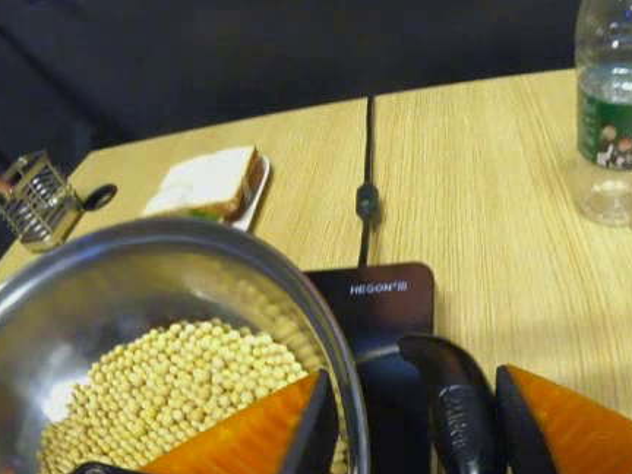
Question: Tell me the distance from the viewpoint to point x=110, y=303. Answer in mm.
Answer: 259

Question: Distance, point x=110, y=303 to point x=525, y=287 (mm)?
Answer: 255

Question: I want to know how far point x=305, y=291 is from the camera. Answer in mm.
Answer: 174

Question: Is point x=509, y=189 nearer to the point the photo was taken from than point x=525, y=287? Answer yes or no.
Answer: no

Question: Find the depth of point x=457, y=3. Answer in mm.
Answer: 461

